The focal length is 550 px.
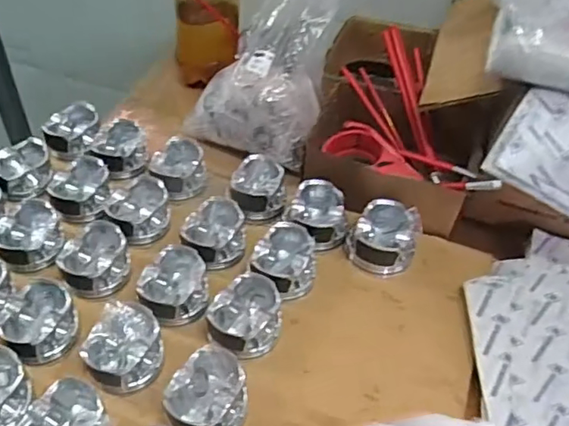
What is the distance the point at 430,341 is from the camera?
1.968 ft

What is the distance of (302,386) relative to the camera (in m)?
0.56

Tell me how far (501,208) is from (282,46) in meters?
0.35

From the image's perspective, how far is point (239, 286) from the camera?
1.953ft

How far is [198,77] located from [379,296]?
50.1 centimetres

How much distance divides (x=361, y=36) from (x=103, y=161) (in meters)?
0.47

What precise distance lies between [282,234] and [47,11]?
96.8 cm

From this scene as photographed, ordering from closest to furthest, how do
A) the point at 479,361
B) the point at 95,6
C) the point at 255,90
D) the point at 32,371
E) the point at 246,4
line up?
the point at 32,371
the point at 479,361
the point at 255,90
the point at 246,4
the point at 95,6

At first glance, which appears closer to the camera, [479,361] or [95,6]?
[479,361]

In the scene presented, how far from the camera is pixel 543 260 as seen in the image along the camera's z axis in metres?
0.70

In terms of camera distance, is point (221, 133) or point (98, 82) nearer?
point (221, 133)

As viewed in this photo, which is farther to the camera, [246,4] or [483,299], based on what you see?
[246,4]

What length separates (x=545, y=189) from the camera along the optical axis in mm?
600

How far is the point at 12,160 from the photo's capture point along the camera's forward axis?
0.72 metres

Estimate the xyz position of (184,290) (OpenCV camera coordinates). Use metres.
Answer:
(-0.108, 0.083, 0.580)

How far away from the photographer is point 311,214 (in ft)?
2.39

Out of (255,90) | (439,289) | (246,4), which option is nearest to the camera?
(439,289)

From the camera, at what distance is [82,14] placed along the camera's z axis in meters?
1.31

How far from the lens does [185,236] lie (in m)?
0.65

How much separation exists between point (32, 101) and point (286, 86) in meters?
0.91

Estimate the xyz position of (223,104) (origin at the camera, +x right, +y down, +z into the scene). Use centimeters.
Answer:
(-8.8, -15.3, 79.2)

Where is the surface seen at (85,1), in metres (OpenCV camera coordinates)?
(-0.470, -0.498, 1.294)

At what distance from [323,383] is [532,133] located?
0.33m
